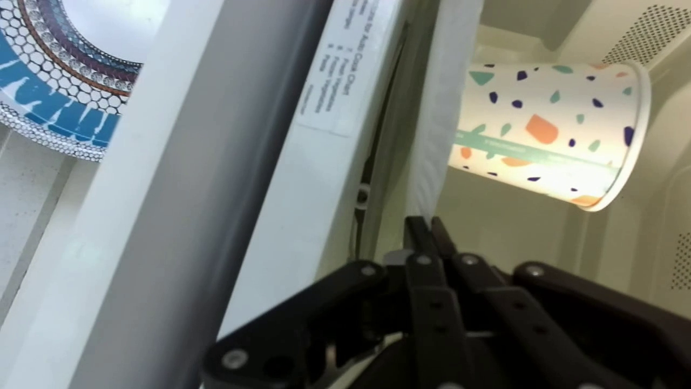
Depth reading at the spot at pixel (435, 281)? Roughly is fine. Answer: 11 centimetres
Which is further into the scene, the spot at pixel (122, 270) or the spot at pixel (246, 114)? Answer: the spot at pixel (246, 114)
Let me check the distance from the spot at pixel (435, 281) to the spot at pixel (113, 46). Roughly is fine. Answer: 53 centimetres
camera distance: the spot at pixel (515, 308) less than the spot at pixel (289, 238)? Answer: yes
